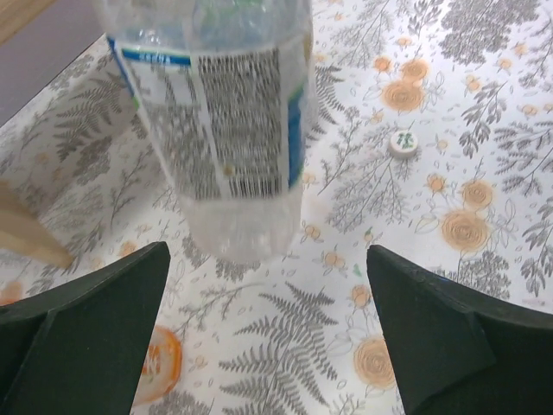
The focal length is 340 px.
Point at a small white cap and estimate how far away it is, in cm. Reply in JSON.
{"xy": [403, 142], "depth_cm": 35.5}
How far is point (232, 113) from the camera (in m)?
0.11
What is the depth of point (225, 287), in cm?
33.7
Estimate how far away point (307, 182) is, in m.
0.37
